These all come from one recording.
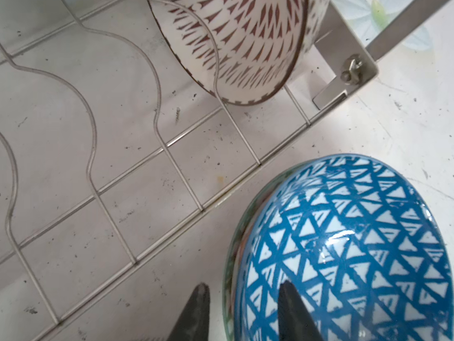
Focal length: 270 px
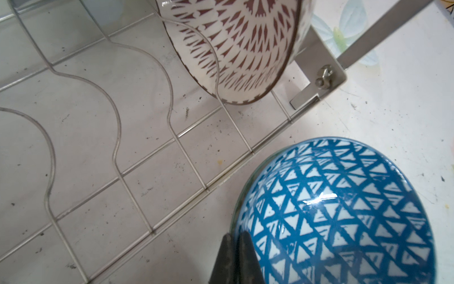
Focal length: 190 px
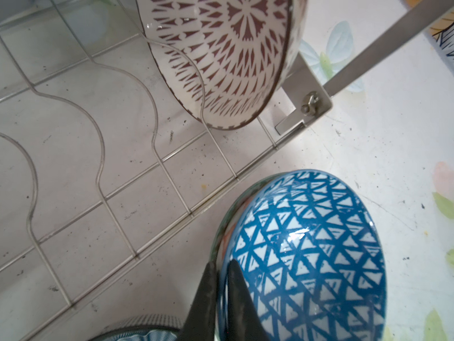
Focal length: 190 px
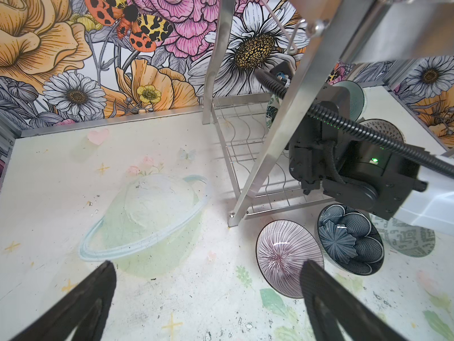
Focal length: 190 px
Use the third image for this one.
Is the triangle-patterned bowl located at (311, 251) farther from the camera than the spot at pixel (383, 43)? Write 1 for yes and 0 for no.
1
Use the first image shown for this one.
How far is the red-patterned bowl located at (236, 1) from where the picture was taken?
About 15.3cm from the camera.
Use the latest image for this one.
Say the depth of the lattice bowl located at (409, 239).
Looks like 41.4cm.
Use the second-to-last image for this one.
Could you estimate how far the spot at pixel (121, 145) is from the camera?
15.8cm from the camera.
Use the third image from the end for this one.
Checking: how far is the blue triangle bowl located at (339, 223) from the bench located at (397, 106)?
The distance is about 15.9cm.
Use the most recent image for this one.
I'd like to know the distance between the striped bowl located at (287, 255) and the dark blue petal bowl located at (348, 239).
Roughly 13.1cm in a straight line.
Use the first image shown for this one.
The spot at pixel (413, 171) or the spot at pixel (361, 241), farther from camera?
Looks like the spot at pixel (413, 171).
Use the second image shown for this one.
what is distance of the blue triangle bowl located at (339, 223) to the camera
Depth: 13.8cm.
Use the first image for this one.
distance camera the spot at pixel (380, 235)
Roughly 14.5cm from the viewpoint.
